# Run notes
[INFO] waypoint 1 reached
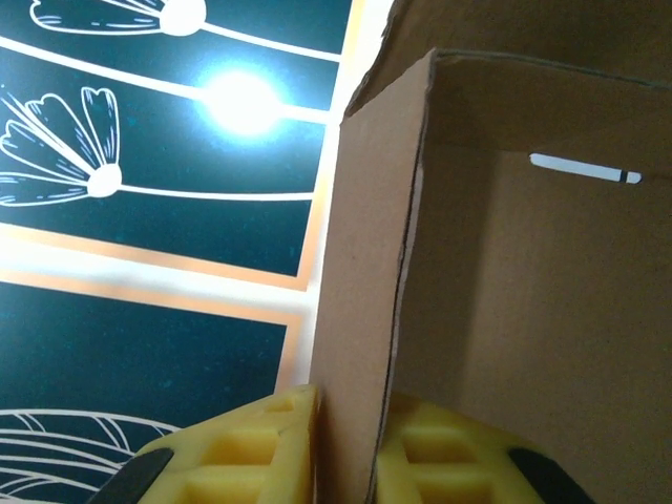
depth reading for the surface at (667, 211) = 18.1 centimetres
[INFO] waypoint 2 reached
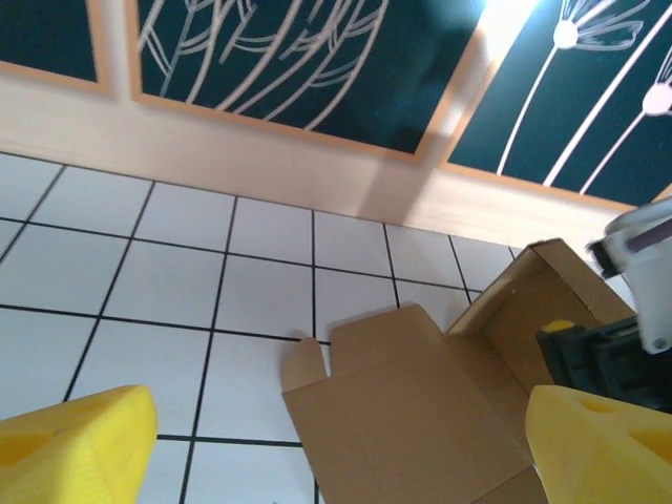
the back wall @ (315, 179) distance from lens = 51.6 centimetres
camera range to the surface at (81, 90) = 42.4 centimetres
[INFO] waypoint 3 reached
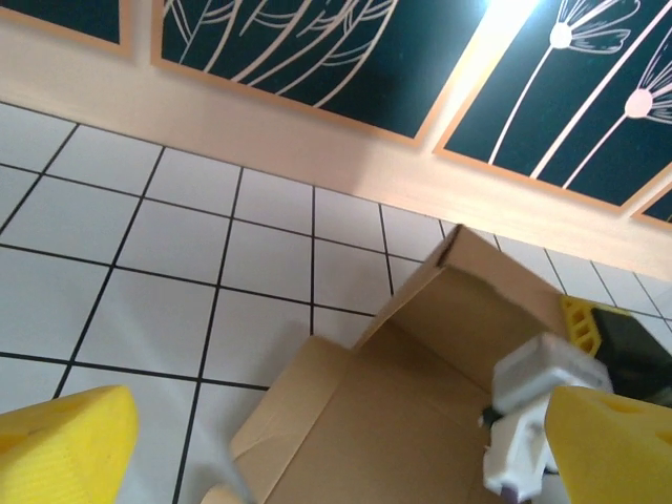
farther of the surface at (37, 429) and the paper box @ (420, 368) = the paper box @ (420, 368)
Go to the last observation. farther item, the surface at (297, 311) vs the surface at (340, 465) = the surface at (297, 311)
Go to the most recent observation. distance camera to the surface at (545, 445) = 19.5 centimetres
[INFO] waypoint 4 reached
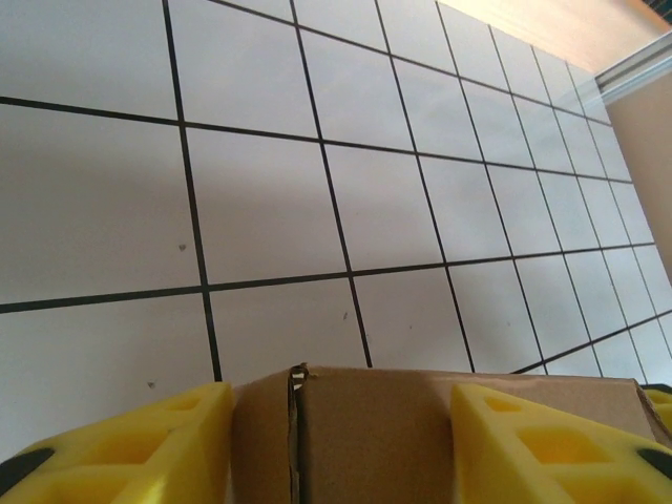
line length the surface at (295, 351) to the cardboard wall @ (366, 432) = 16.8 centimetres
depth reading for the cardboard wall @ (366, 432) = 8.1 centimetres
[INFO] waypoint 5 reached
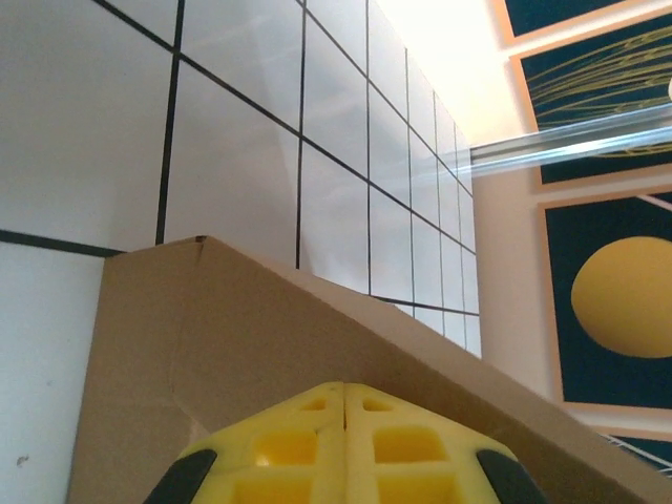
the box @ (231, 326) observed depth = 11.6 centimetres
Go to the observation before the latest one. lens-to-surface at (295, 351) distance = 24.5 centimetres
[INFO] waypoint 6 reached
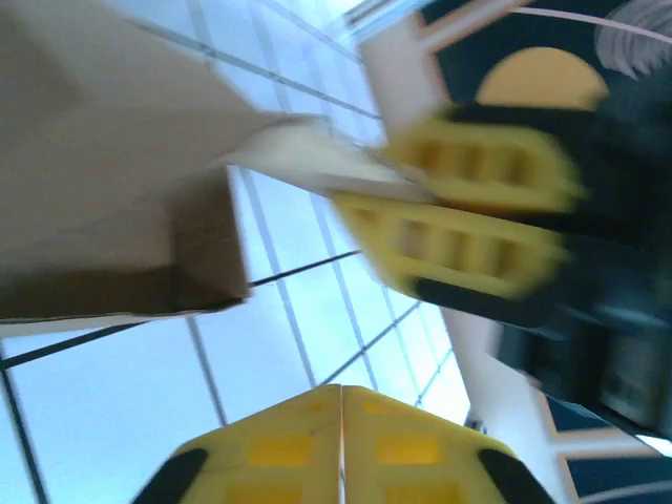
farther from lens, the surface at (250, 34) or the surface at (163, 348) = the surface at (250, 34)
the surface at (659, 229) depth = 9.9 centimetres
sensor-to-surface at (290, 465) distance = 6.0 centimetres
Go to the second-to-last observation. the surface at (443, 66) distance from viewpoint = 51.8 centimetres
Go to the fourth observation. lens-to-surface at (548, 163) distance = 50.2 centimetres
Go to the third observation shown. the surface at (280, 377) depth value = 37.7 centimetres
